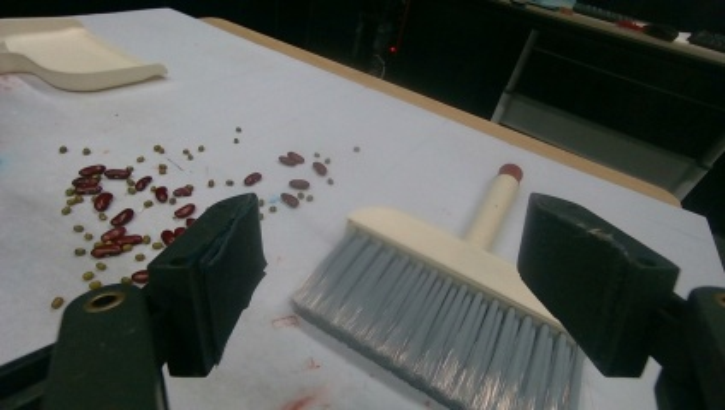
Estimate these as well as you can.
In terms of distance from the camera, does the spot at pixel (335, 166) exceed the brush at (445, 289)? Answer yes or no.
Yes.
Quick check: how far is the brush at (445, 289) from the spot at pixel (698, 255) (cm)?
Approx. 26.3 cm.
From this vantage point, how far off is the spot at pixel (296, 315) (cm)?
Approx. 20.5 cm.
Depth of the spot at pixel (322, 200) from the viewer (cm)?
Approx. 29.0 cm.
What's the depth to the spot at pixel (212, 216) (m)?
Approx. 0.082 m.
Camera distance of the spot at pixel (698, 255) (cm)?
Approx. 32.8 cm.
